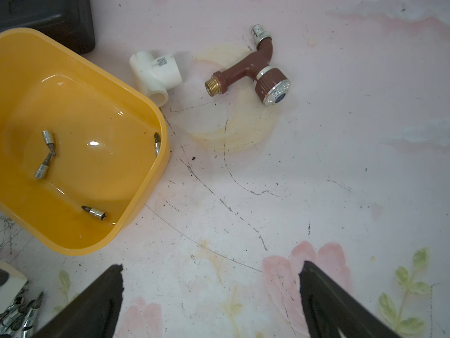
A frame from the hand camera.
Suppose a hand presses on the camera-view left side of the brown tap and shoves it sideways; will the brown tap go toward the gripper or away from the gripper? Return JSON.
=> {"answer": "away from the gripper"}
The black tool case at pixel (47,15) would fall on which page of a book spread, left or right, if the image is printed as-is? Return JSON.
=> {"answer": "left"}
Would shifting the gripper to the left, as the camera sees it, shrink its sideways misalignment with the brown tap? Return JSON.
=> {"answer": "no"}
